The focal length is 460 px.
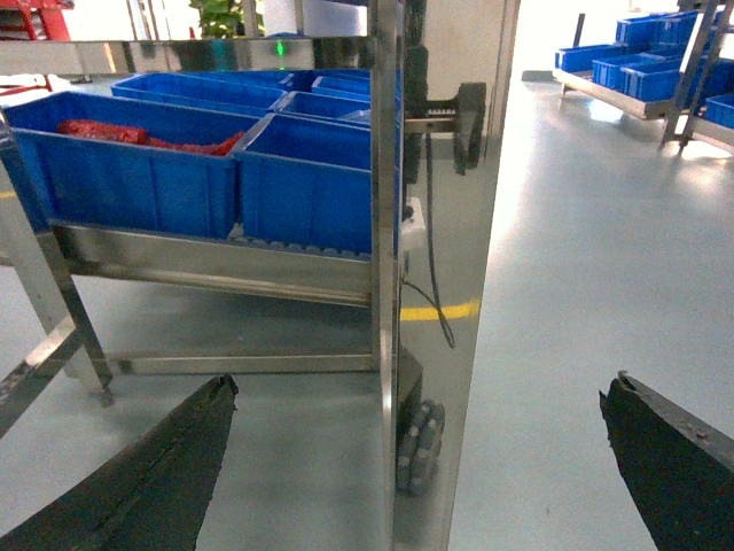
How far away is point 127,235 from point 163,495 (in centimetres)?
88.8

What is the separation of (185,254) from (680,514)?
89.8cm

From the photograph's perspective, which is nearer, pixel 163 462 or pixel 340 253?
pixel 163 462

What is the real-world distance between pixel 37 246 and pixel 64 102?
0.494 meters

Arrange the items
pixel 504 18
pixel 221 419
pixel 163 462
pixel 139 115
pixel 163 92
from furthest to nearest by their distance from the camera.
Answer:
1. pixel 163 92
2. pixel 139 115
3. pixel 504 18
4. pixel 221 419
5. pixel 163 462

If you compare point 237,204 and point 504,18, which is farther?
point 237,204

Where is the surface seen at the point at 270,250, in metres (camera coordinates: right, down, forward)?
(-0.197, -0.067, 0.867)

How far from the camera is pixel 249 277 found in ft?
2.947

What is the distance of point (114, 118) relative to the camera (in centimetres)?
108.1

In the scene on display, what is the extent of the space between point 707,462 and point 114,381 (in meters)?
1.100

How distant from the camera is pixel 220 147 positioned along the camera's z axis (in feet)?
3.329

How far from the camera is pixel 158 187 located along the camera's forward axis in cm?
84.3

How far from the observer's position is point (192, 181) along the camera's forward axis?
0.835 m

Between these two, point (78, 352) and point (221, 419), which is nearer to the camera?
point (221, 419)

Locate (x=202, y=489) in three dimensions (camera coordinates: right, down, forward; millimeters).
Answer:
(-33, 39, 88)

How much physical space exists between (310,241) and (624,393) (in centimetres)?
85.0

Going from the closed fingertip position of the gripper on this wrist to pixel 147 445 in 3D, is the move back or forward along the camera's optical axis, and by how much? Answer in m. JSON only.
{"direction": "back", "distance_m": 0.023}

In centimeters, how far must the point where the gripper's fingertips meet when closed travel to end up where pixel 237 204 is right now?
86.4

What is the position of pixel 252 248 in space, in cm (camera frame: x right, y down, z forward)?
(-22.9, -7.1, 86.5)

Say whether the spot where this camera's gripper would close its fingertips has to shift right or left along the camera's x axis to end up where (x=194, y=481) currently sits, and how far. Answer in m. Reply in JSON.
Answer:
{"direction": "left", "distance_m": 0.042}

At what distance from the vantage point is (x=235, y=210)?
89.8 cm

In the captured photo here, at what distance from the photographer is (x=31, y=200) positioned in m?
0.710

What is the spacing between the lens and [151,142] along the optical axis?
1076 mm

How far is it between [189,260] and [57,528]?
0.874 metres

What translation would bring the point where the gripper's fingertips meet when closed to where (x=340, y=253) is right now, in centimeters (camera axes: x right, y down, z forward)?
(-7.7, -8.9, 81.0)

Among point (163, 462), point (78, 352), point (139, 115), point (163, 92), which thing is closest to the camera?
point (163, 462)

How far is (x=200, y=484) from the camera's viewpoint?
0.288 feet
